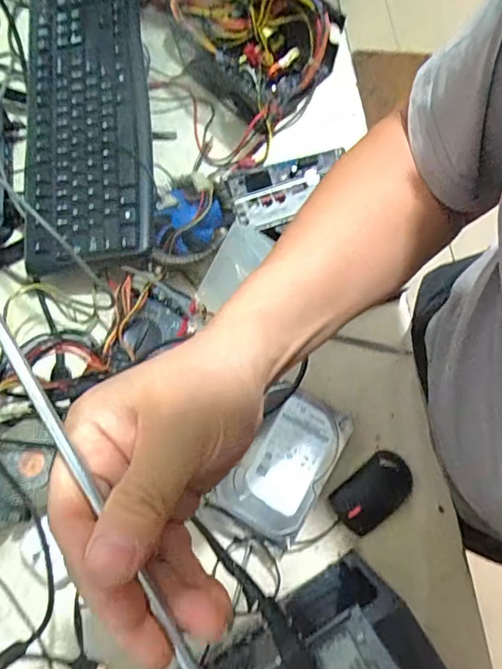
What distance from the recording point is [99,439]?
184mm

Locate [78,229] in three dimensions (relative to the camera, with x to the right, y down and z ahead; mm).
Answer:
(-189, -115, 517)

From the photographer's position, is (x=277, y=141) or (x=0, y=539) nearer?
(x=0, y=539)

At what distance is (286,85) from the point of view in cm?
62.7

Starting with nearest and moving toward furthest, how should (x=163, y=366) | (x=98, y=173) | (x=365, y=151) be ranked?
(x=163, y=366), (x=365, y=151), (x=98, y=173)

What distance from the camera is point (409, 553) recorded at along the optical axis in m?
0.512

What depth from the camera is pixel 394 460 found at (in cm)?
51.6

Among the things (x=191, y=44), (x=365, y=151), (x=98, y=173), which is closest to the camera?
(x=365, y=151)

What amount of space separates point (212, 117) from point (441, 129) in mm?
417

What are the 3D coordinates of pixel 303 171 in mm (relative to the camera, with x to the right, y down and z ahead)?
(66, -204, 592)

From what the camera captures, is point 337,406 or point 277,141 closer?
point 337,406

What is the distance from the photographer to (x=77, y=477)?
177 millimetres

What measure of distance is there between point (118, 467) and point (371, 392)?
0.404 meters

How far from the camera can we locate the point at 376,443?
0.539 meters

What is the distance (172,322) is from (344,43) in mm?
418

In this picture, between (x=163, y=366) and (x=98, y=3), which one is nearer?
(x=163, y=366)

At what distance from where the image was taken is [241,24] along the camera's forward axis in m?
0.594

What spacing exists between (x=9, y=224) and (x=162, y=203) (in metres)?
0.182

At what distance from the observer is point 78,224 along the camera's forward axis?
0.518 meters

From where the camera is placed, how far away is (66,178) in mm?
532

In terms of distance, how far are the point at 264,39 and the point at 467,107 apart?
1.477 ft

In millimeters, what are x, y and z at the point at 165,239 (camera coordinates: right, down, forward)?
(-97, -108, 539)

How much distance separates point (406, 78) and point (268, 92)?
2.234ft
